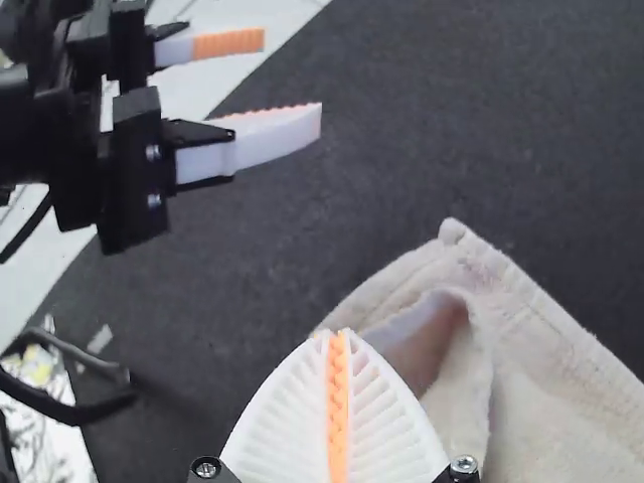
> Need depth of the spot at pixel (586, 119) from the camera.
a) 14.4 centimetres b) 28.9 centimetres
b)
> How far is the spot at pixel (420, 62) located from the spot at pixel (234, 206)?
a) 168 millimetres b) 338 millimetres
a)
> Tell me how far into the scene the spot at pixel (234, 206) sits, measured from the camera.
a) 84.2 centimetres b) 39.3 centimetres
b)
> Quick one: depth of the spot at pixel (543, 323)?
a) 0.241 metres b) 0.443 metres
a)
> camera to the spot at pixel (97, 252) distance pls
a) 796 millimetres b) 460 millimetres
b)
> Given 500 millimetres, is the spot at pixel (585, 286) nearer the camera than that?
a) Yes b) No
a)
